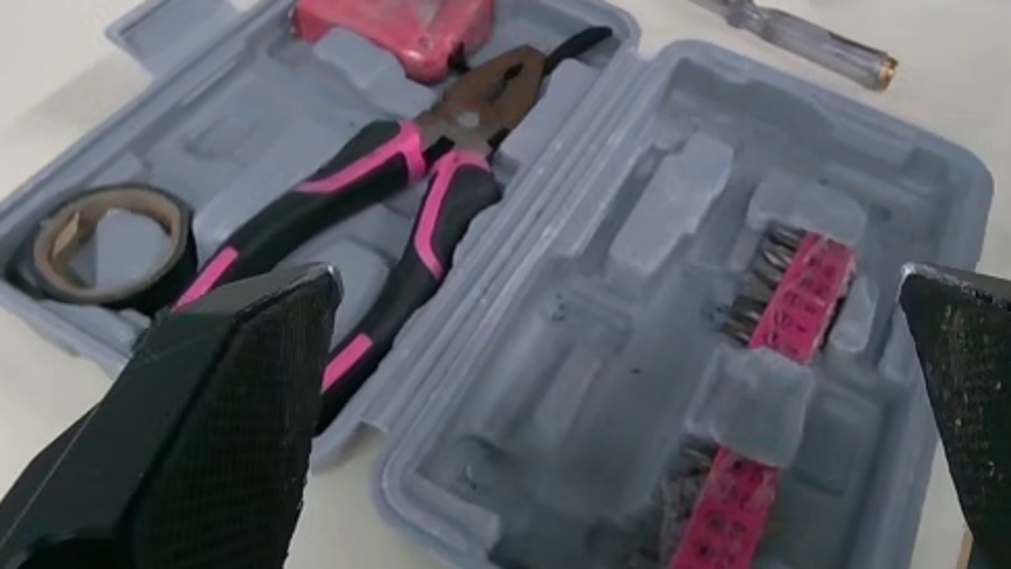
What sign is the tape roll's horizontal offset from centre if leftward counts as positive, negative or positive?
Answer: Positive.
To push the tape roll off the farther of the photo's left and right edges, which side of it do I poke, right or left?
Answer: Left.
